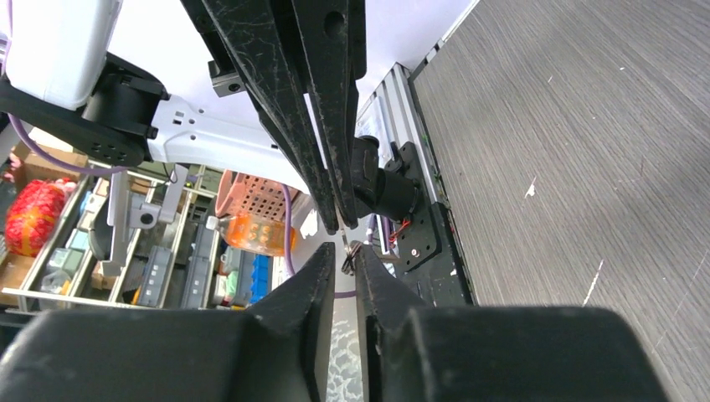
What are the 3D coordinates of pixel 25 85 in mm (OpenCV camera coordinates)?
(-276, -102, 304)

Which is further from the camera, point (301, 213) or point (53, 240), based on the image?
point (53, 240)

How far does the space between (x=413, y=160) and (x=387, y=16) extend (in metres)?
0.277

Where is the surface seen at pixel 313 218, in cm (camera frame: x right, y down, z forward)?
(-8.3, 2.8, 81.1)

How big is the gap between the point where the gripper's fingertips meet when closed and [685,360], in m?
0.240

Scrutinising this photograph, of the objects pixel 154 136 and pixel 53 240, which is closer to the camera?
pixel 154 136

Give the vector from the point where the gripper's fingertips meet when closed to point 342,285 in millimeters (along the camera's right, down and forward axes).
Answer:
(-10, 119, 473)

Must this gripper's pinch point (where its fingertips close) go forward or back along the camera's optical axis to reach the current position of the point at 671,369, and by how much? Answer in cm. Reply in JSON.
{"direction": "forward", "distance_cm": 8.0}

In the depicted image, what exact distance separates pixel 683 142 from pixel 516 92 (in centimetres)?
18.1

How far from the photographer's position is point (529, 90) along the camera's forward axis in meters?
0.394

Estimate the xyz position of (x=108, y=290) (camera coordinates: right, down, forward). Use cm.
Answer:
(-222.1, 77.6, 328.9)

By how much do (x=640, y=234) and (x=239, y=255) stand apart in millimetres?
3927

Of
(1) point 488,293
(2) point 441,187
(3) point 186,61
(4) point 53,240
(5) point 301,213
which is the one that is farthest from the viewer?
(4) point 53,240

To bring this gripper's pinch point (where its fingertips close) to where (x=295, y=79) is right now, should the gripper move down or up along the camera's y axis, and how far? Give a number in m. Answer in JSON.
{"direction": "up", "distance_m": 0.064}

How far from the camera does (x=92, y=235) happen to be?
525mm

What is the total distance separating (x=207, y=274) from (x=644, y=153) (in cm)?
396.6

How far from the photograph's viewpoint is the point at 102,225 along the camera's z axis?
524 mm

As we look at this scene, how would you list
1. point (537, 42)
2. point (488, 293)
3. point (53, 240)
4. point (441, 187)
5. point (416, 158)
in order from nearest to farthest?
1. point (488, 293)
2. point (537, 42)
3. point (441, 187)
4. point (416, 158)
5. point (53, 240)

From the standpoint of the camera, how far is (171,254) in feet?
12.008

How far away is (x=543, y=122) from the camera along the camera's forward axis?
36.6 centimetres

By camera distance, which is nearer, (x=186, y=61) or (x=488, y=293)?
(x=488, y=293)

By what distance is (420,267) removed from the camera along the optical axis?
464 mm

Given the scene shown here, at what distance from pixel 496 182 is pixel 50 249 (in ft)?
12.842

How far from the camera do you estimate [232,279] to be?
3743mm

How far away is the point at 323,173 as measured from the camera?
145mm

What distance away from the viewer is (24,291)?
114.20 inches

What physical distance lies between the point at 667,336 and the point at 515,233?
144 mm
